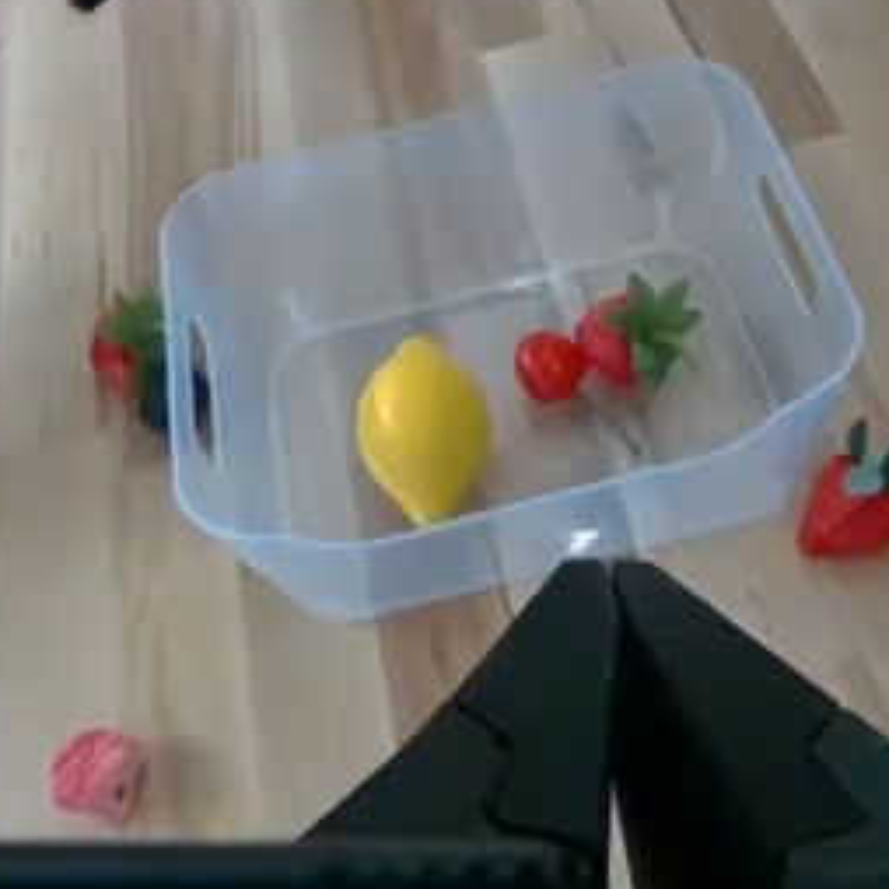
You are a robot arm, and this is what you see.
1. Tapping the strawberry located at [859, 516] on its left side as the camera sees it: will that move the strawberry located at [859, 516] away from the lemon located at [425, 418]?
yes
2. To reach the lemon starting at the strawberry located at [859, 516], which would be the wrong way to move in the image, right or left?
right
